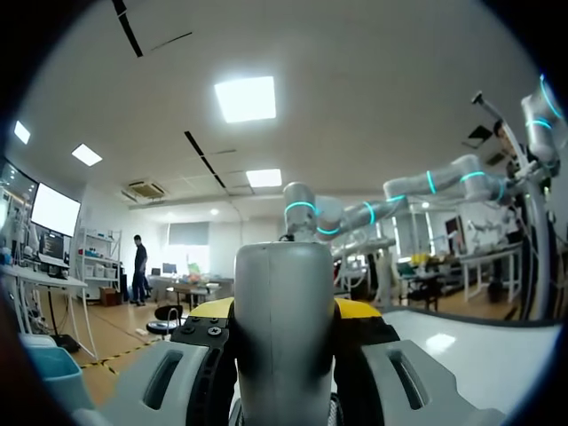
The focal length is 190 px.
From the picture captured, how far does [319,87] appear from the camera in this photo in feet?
5.21

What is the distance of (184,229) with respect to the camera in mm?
4639

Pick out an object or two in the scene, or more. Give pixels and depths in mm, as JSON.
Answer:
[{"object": "probe", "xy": [284, 337], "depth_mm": 70}]

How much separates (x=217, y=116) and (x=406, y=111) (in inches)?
92.78

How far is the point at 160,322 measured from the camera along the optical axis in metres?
1.22

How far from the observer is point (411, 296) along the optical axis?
6.815 ft

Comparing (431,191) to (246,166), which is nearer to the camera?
(431,191)

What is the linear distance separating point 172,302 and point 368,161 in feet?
16.43

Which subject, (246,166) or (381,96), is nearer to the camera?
(381,96)

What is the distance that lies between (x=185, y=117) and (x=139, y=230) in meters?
3.83

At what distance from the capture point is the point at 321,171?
3.33 meters

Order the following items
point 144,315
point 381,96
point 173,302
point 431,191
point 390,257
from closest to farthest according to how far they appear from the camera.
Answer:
1. point 431,191
2. point 381,96
3. point 390,257
4. point 144,315
5. point 173,302

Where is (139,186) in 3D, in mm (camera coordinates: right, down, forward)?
(-3098, -687, 2972)

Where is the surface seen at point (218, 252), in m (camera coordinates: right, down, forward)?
(-1.788, 0.840, 4.546)

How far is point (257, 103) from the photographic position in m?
1.69

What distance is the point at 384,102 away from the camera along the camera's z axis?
66.71 inches

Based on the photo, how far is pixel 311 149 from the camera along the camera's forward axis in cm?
269.3

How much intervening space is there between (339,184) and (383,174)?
3.188 feet
